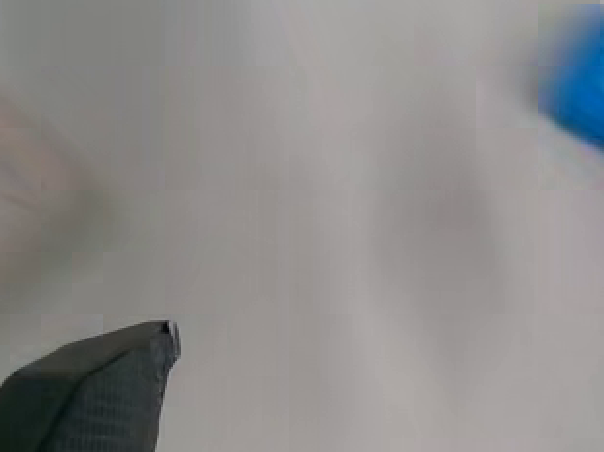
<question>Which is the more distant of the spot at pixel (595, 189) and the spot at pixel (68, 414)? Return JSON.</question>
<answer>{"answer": "spot at pixel (595, 189)"}</answer>
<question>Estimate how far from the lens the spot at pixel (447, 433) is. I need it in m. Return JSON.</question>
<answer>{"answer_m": 0.161}</answer>
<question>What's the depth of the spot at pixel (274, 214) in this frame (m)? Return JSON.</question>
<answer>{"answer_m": 0.185}</answer>
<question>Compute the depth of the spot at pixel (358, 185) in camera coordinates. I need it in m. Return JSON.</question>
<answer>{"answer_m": 0.188}</answer>
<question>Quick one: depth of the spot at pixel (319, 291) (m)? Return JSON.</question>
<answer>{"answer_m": 0.176}</answer>
